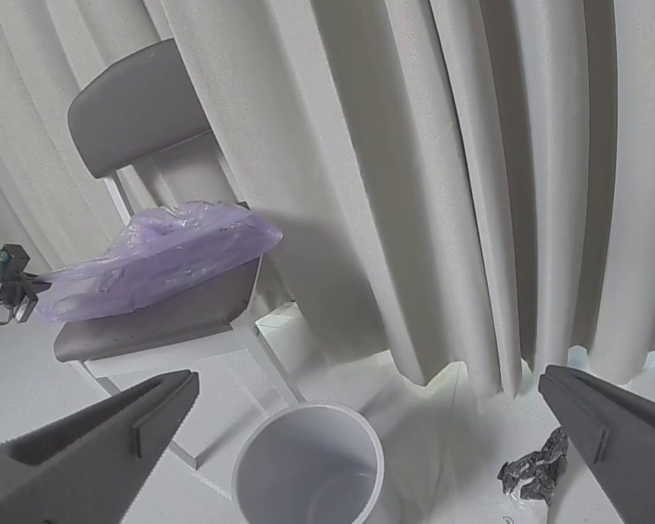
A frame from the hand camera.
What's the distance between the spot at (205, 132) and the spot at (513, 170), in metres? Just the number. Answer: 0.595
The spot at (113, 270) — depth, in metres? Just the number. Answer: 0.539
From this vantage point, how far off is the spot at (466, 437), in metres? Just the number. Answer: 0.680
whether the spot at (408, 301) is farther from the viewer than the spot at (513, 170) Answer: yes
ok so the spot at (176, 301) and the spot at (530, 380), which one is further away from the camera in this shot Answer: spot at (530, 380)
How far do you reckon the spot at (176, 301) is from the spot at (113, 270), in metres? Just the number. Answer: 0.110
